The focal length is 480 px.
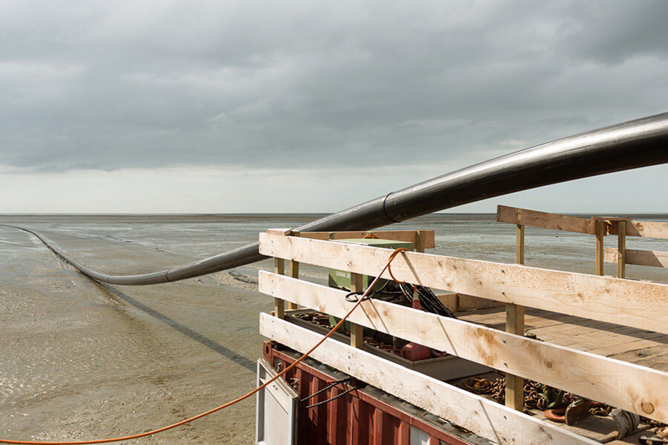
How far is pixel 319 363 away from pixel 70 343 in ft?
23.2

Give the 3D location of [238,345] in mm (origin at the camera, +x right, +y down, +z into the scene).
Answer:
(-1893, 2437, 9500)

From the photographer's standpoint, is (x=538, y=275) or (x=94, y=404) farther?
(x=94, y=404)

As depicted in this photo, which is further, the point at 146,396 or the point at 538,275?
the point at 146,396

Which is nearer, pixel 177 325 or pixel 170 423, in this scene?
pixel 170 423

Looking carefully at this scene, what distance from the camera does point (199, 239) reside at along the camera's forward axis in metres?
39.6

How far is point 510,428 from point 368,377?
132 centimetres

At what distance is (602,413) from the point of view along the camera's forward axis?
10.4 ft

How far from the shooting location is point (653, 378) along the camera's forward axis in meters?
2.11

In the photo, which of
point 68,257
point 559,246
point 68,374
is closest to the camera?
point 68,374

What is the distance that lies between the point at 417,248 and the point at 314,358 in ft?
7.12

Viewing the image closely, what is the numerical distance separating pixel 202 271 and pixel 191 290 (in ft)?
24.4

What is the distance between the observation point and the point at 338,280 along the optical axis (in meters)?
4.99

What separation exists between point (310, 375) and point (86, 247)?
31988 millimetres

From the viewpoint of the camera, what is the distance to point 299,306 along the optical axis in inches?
268

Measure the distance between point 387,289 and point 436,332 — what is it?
1.28 metres

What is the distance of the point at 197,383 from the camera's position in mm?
7504

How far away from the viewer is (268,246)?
524 cm

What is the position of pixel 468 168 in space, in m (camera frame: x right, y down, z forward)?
(0.92, -0.37, 3.29)

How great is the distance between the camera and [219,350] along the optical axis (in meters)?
9.15

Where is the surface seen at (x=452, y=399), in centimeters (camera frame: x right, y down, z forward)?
(76, 114, 308)

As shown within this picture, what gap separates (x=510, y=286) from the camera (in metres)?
2.72

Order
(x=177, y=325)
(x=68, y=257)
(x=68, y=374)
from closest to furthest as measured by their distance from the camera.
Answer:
(x=68, y=374) → (x=177, y=325) → (x=68, y=257)
